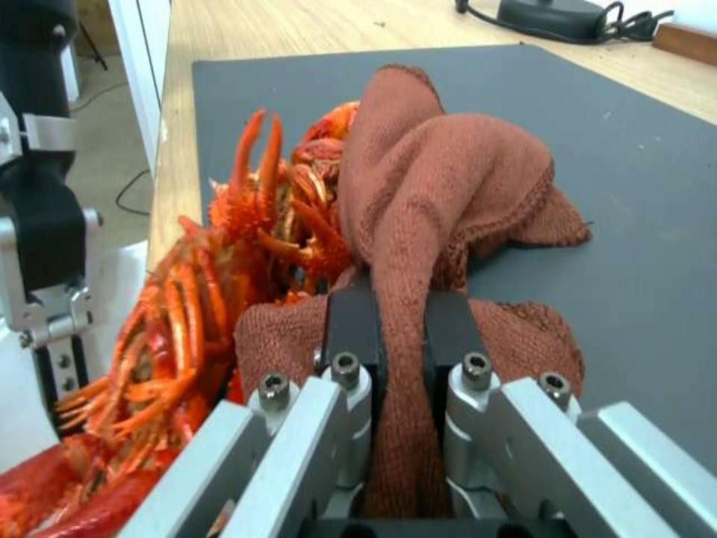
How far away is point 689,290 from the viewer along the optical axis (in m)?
0.169

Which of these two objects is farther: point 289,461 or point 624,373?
point 624,373

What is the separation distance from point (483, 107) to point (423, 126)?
0.191 meters

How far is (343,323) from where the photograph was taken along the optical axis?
10.2 cm

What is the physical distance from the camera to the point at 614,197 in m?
0.220

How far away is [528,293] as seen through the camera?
0.160 m

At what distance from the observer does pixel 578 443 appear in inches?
2.50

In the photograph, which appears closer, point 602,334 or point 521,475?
point 521,475

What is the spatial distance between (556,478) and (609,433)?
17mm

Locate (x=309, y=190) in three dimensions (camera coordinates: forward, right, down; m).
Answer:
(0.160, -0.021, -0.026)

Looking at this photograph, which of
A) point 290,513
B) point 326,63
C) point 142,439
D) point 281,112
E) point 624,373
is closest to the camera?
point 290,513

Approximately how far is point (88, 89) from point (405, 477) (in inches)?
115.86

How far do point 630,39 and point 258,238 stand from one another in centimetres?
61.9

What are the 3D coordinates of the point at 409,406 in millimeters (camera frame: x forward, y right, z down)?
(92, 13, 26)

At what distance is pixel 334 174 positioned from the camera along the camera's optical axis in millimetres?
172

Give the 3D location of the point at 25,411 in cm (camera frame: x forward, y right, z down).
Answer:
(19.2, -17.6, 5.6)

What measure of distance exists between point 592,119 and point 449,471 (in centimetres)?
30.6

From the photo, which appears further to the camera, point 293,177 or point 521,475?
point 293,177

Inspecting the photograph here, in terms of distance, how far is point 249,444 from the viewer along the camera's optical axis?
0.075 m

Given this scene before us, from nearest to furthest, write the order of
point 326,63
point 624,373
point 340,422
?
point 340,422 < point 624,373 < point 326,63

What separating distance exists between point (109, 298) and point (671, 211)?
334 mm

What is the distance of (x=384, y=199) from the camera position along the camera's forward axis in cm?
13.2

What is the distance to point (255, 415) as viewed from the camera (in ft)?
0.251
